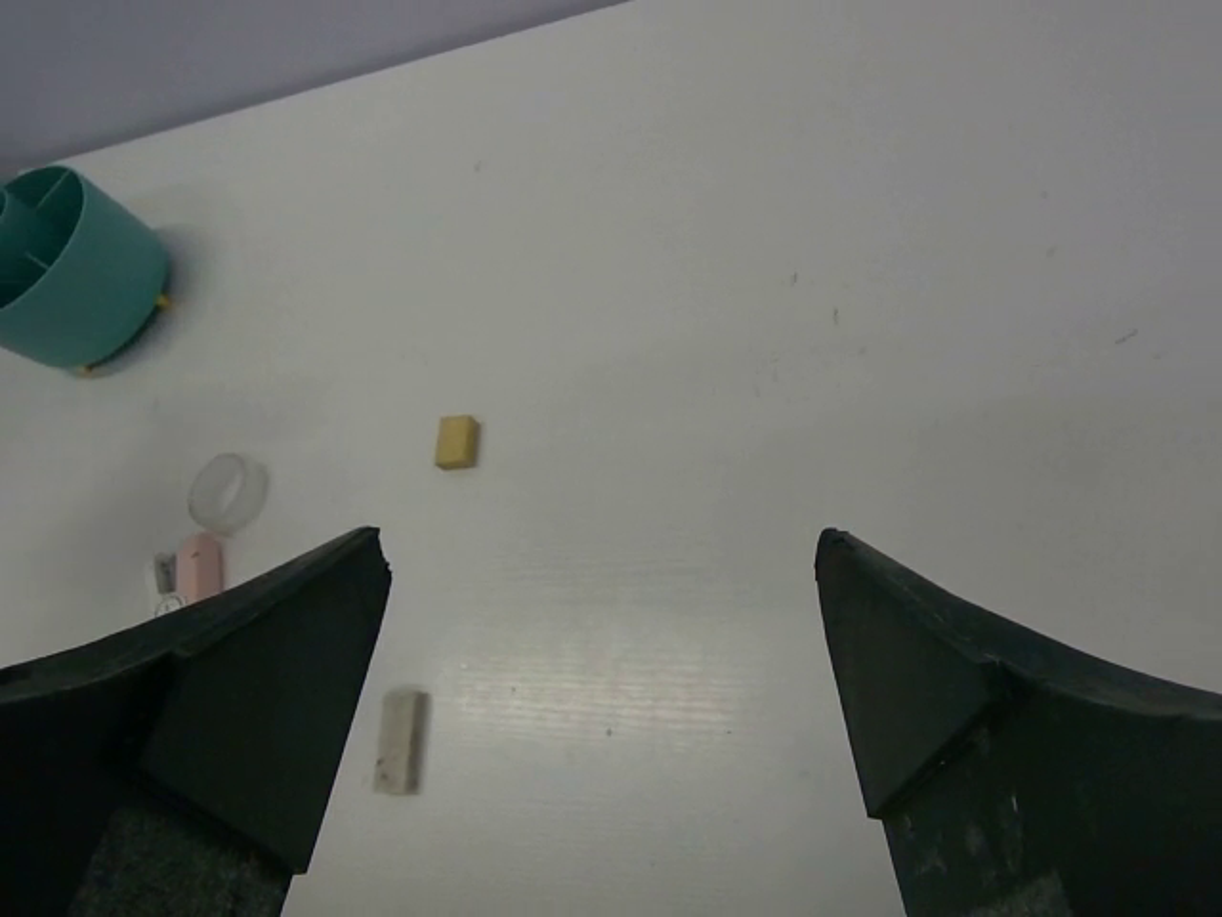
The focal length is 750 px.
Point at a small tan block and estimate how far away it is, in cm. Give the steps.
Pixel: (461, 430)
Edge pixels: (457, 417), (457, 469)
Apparent span = 469 - 417 = 52 px
Real span ≈ 3.4 cm
Depth = focal length · real span / apparent span = 750 · 3.4 / 52 = 49.0 cm
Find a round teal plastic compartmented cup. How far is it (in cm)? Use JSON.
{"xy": [83, 266], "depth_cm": 55.5}
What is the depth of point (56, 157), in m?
0.80
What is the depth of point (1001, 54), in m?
0.47
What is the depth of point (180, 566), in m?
0.49
